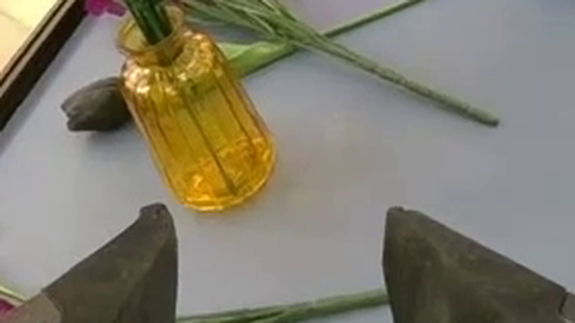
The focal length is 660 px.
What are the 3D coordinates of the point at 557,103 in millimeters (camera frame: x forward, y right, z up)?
(355, 139, 31)

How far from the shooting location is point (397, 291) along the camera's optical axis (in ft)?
0.338

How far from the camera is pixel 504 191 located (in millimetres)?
332

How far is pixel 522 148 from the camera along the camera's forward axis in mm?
344

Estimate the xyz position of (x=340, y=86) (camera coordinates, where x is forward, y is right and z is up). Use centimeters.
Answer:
(40.5, 3.1, 4.6)

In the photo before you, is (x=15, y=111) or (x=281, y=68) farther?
(x=15, y=111)

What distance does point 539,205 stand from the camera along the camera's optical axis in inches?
12.70

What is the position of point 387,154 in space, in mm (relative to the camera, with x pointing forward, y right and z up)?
(363, 53, 4)

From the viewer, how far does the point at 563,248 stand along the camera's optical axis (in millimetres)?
306

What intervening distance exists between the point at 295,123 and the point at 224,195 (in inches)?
2.65

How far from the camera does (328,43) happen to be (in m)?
0.421

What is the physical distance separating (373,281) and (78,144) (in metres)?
0.226

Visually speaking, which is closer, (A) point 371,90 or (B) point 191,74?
(B) point 191,74

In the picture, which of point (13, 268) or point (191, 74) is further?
point (13, 268)

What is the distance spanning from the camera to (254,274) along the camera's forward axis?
33.9cm

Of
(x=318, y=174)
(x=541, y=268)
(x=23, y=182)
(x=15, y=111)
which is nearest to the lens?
(x=541, y=268)

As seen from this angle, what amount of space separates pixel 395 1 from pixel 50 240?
0.268m

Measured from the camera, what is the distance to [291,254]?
0.340m

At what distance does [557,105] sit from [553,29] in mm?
58

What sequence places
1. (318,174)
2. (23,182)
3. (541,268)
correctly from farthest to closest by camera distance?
(23,182), (318,174), (541,268)

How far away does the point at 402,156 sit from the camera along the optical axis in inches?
14.17

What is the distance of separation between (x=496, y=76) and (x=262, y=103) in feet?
0.448

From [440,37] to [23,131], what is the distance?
0.293 metres
